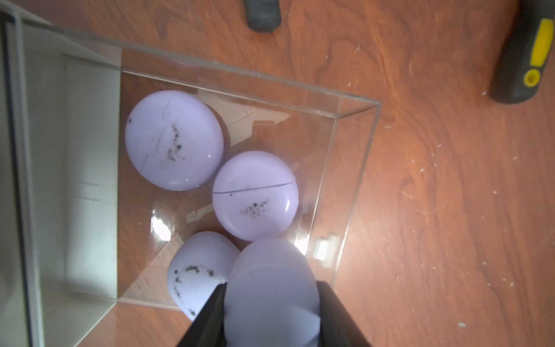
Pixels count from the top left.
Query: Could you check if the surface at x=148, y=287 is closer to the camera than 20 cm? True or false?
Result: True.
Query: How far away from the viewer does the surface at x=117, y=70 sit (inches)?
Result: 4.6 in.
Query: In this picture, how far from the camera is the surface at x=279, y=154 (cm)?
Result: 12.9 cm.
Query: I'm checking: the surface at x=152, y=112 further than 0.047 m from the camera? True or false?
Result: True.
